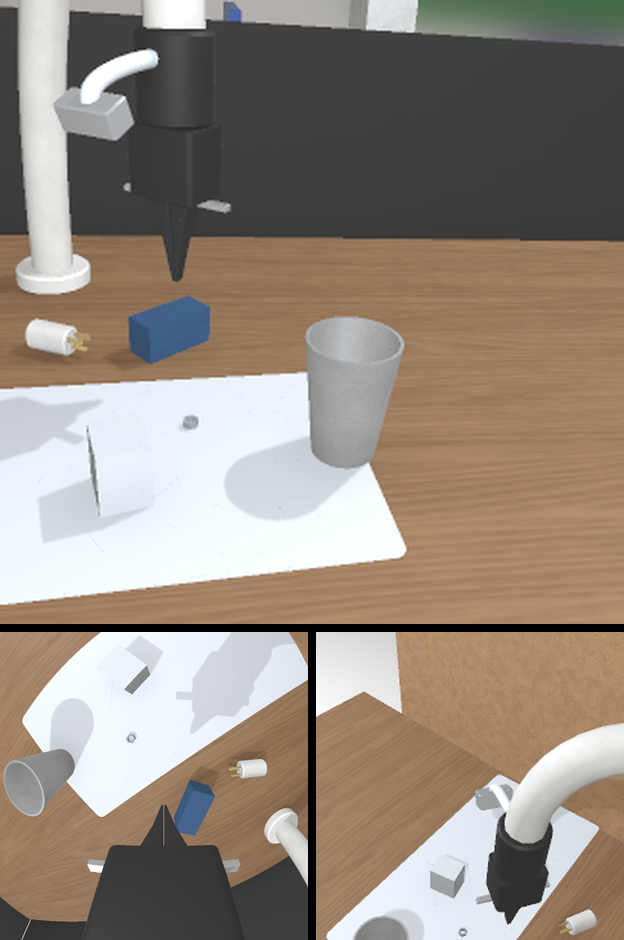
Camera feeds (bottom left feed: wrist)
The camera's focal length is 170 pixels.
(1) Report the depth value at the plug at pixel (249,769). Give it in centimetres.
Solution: Around 23.9 cm.
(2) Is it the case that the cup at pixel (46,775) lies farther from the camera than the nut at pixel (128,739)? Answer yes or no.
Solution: No
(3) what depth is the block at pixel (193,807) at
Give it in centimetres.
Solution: The block at pixel (193,807) sits about 25.8 cm away.
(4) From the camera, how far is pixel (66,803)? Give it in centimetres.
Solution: Roughly 31.9 cm from the viewpoint.
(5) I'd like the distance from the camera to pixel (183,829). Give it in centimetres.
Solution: I'd say 27.6 cm.
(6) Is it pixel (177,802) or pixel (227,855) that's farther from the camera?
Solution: Pixel (227,855), by depth.
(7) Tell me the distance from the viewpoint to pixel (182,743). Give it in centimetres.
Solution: Depth: 26.0 cm.
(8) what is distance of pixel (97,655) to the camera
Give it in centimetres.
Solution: It's roughly 20.7 cm from the lens.
